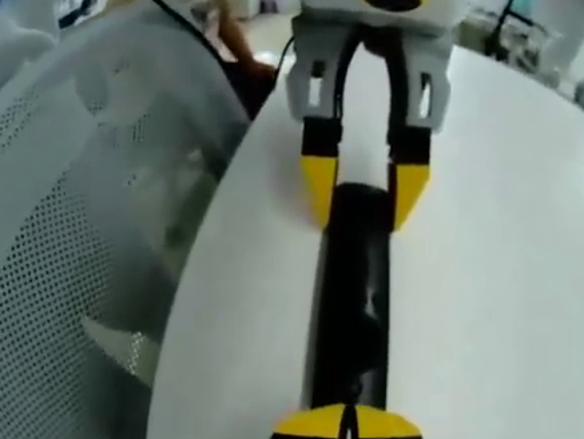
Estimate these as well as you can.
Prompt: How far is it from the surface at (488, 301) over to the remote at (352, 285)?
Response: ~3.8 inches.

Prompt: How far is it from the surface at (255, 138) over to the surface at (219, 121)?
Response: ~1.5 inches.

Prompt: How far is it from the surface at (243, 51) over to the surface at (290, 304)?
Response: ~39.9 inches.

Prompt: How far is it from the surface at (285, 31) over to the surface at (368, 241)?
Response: ~124.5 inches.

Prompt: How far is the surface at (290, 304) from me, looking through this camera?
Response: ~6.1 inches.

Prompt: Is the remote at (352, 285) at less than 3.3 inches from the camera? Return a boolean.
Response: False

